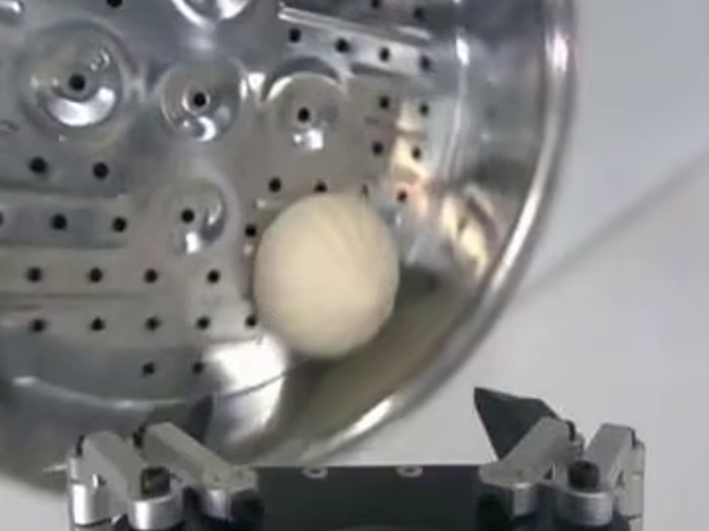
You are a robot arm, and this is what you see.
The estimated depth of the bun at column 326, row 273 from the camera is 28.5 cm.
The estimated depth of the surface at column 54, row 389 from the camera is 27.3 cm.
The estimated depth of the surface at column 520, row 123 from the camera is 30.0 cm.
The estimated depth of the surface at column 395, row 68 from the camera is 30.9 cm.
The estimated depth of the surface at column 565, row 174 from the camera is 59.0 cm.
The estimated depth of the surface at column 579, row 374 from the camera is 52.4 cm.
